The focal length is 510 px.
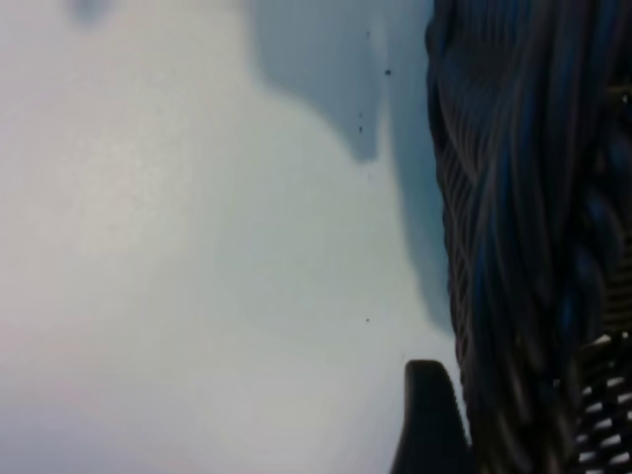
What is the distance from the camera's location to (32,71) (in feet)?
0.454

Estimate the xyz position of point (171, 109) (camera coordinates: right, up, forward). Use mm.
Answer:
(-44, 34, 150)

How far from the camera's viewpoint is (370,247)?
0.188m

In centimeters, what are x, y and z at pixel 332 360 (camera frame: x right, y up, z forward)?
(0.4, -5.8, 21.5)

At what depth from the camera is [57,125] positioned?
0.481 feet

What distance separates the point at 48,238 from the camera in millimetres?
164

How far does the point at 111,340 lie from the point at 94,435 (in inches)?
2.10

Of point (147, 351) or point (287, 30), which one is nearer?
point (287, 30)

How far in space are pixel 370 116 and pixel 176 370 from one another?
0.124 meters

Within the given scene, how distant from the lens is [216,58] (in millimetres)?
145

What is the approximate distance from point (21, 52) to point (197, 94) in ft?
0.150

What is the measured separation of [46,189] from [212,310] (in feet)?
0.228

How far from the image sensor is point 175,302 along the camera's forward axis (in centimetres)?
18.5

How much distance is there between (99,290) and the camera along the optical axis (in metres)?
0.177

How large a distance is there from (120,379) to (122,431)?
3.0 centimetres

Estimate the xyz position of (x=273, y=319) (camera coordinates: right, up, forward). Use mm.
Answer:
(-19, -37, 197)

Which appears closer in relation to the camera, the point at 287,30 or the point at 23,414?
the point at 287,30

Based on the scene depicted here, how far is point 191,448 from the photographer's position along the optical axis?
0.227 m

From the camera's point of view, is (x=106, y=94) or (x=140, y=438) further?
(x=140, y=438)

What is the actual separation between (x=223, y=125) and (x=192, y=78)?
0.054ft

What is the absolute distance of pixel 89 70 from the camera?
141 millimetres
